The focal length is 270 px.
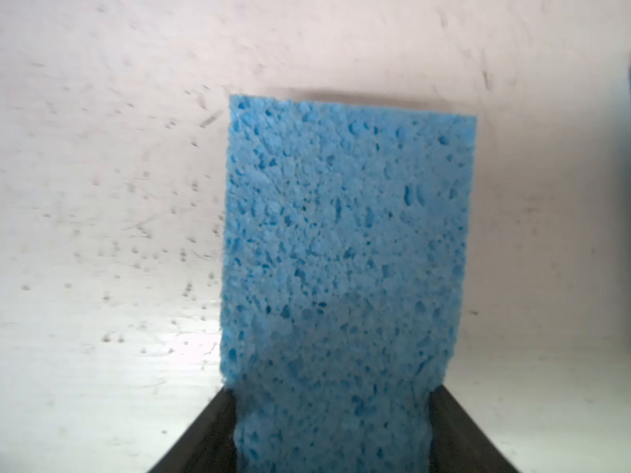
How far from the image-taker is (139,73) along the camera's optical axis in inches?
4.78

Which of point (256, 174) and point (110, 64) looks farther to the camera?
point (110, 64)

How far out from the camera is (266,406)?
7.9 centimetres

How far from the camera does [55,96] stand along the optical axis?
0.12 m

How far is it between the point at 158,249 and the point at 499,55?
0.552 ft

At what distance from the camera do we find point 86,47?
4.85 inches

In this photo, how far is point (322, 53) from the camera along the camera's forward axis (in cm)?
11.4

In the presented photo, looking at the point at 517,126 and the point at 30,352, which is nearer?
the point at 517,126

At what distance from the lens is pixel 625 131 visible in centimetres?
10.3

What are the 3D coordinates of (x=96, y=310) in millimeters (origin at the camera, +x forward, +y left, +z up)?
(127, 97, -31)

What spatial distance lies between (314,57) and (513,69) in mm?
86

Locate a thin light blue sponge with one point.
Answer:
[345, 245]

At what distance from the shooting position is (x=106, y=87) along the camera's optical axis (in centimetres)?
12.3

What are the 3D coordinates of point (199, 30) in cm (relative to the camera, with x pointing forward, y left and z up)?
(11.8, 5.0, 8.4)

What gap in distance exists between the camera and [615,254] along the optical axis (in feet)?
0.34

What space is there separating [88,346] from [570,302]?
0.697 ft

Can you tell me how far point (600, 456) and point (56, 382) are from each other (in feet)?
0.80
